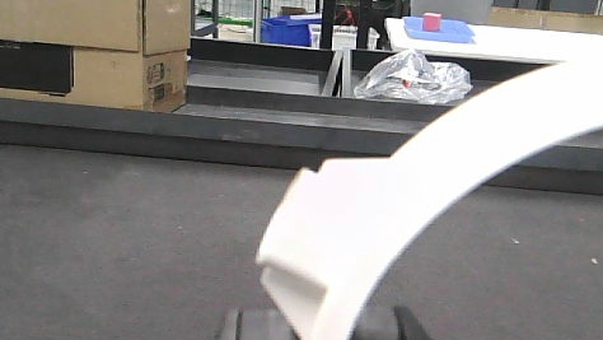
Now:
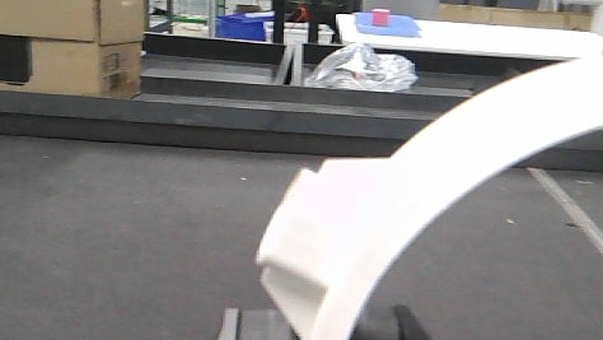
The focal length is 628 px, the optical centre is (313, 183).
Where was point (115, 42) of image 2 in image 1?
[159, 51]
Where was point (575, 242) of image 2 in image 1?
out of view
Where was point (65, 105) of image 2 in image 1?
[107, 118]
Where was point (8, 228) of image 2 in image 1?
[43, 254]
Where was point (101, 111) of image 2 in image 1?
[144, 125]
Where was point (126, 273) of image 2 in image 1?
[168, 311]
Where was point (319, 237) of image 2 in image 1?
moved
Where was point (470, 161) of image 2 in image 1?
moved
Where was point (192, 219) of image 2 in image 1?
[239, 248]
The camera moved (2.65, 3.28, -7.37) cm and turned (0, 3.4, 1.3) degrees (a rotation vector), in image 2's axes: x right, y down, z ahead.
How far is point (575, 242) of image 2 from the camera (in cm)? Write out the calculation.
Same point in image 1: out of view, so can't triangulate
Depth by eye ~ 83.5 cm
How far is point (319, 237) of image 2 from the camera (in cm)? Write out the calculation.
Same point in image 1: it moved, so can't triangulate
Depth by eye ~ 8.8 cm
